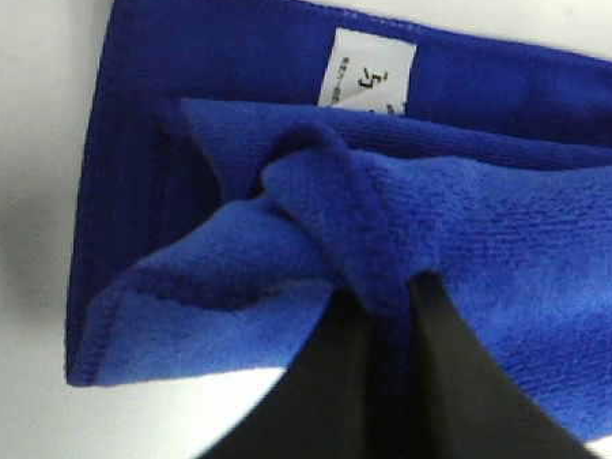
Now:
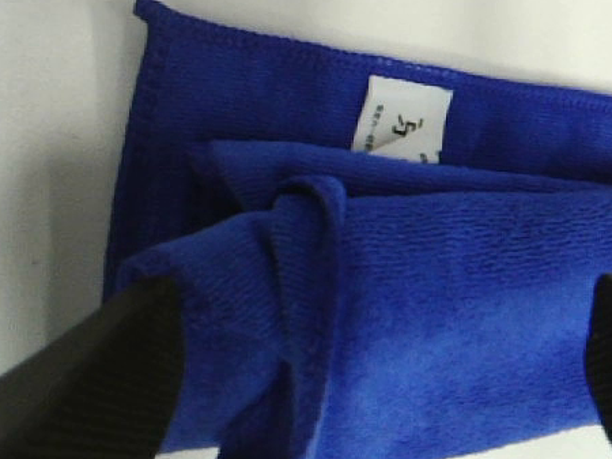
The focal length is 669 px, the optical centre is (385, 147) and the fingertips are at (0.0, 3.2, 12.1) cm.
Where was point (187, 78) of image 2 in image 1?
[156, 26]
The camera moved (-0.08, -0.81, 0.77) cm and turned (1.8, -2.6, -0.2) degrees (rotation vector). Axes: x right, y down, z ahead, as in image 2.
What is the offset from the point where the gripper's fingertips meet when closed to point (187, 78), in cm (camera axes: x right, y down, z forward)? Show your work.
Match in image 1: (156, 26)
Lens distortion: small
Corrected for the turn = (156, 26) rotated by (-1.8, 2.6, 0.2) degrees = (191, 48)
Disparity in y = 48 − 78 = -30 px
Pixels from centre = 48 − 147 = -99 px
Depth = (focal length × move down − pixels from centre × move ahead) / disparity = (669 × (-0.81) − (-99) × 0.77) / (-30) = (-541.89 − (-76.23)) / (-30) = -465.66 / (-30) = 15.5 cm
Right of the camera = (x − centre x) × depth / focal length = (187 − 385) × 15.5 / 669 = -4.6 cm
Down from the camera = (y − centre y) × depth / focal length = (78 − 147) × 15.5 / 669 = -1.6 cm
Offset = (right, down, depth) − fingertips = (-4.6, -1.6, 15.5) − (0.0, 3.2, 12.1) = (-4.6, -4.8, 3.4) cm
Would the fingertips close on that exact spot? no
